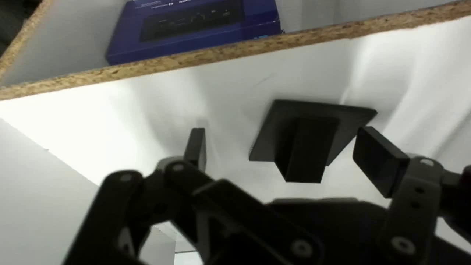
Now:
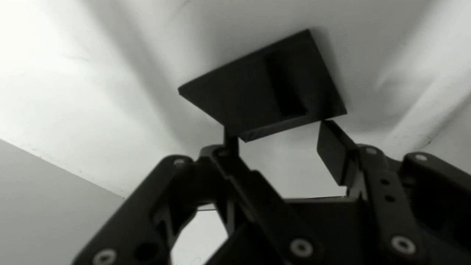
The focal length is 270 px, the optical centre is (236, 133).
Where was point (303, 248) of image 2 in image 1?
on the gripper
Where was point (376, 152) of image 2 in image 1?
on the gripper
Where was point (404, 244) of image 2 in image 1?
on the gripper
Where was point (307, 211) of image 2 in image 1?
on the gripper
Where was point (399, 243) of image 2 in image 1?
on the gripper
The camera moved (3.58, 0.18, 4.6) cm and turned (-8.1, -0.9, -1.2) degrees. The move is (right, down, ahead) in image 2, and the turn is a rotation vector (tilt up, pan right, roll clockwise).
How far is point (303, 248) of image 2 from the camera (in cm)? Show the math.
Same point in image 1: it moves with the camera, so can't triangulate
Depth by eye ≈ 6.8 cm
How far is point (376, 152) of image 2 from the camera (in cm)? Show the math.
Same point in image 1: it moves with the camera, so can't triangulate
Depth by eye ≈ 12.3 cm
